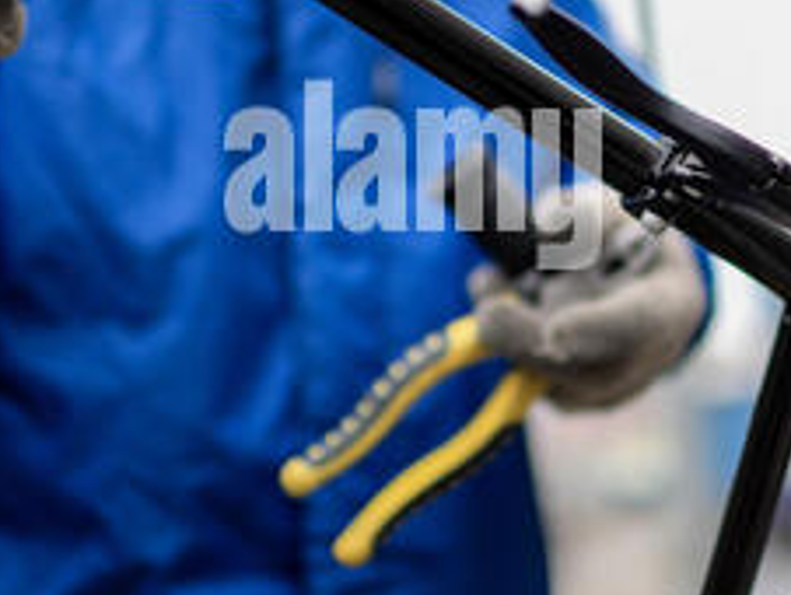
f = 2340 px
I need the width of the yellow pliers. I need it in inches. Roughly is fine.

2

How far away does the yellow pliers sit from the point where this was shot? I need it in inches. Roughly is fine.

43

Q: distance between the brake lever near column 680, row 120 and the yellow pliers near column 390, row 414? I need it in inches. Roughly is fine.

13

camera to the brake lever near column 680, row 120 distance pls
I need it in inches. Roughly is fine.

32

